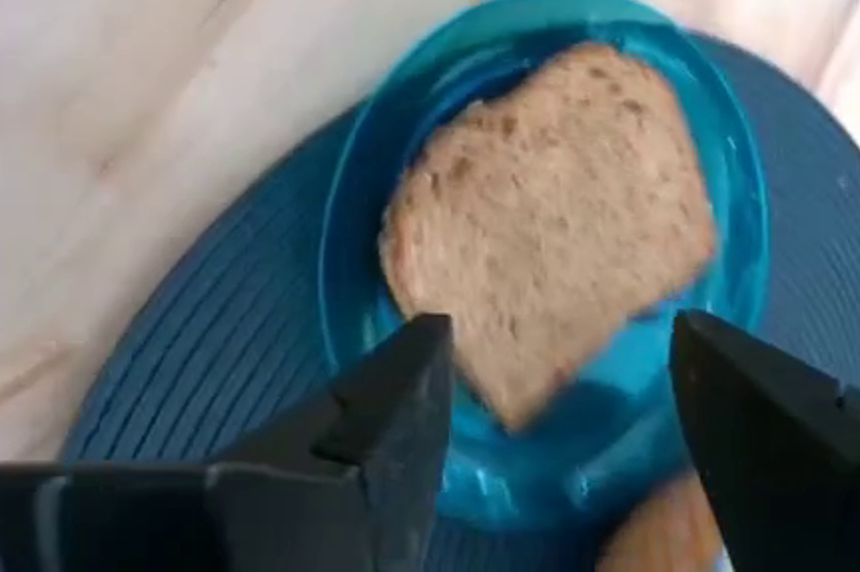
In the tool frame, the up-or-down offset from the tool line to the small light-blue bowl seen at <539, 479> is 9 centimeters down.
In the pointing direction, the distance still to close between the jaws and the small light-blue bowl seen at <539, 479> is 6 centimeters.
